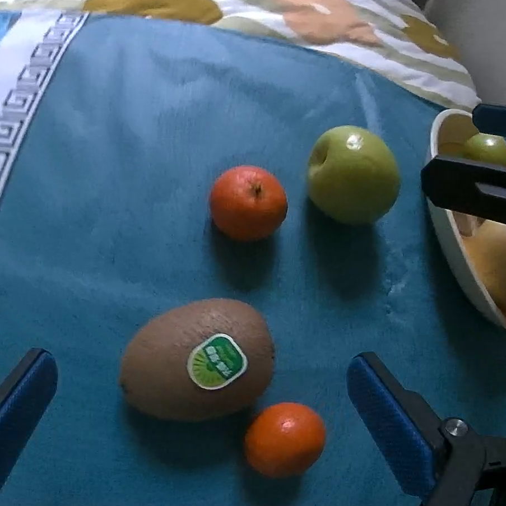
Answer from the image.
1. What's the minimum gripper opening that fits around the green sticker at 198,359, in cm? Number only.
2.1
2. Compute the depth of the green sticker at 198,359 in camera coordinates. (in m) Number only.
0.120
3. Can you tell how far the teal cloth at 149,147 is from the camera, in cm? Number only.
18.7
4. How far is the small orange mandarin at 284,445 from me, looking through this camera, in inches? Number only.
4.7
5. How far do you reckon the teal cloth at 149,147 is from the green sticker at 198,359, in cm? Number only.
12.2
